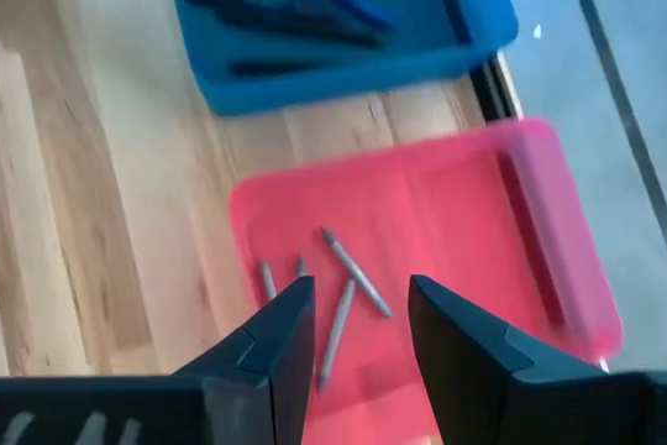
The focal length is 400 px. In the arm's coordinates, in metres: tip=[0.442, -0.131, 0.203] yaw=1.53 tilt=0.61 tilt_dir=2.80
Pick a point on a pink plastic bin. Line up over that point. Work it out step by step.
Pink plastic bin: pixel (452, 209)
Where the gripper would land: (288, 306)
Gap right in the image ≈ 0.141 m
Gap up in the image ≈ 0.084 m
Image right, in the arm's axes = (cos(yaw), sin(yaw)) = (cos(1.53), sin(1.53)) = (0.041, 0.999)
Image up, in the arm's axes = (-sin(yaw), cos(yaw)) = (-0.999, 0.041)
Move = gap right × image right + gap up × image up = 0.141 × (0.041, 0.999) + 0.084 × (-0.999, 0.041) = (-0.078, 0.144) m
New position = tip + move = (0.442, -0.131) + (-0.078, 0.144) = (0.364, 0.013) m
Distance to move = √((-0.078)² + 0.144²) = 0.164 m
Lined up already (within 0.02 m)? 0.164 ≥ 0.02, so no
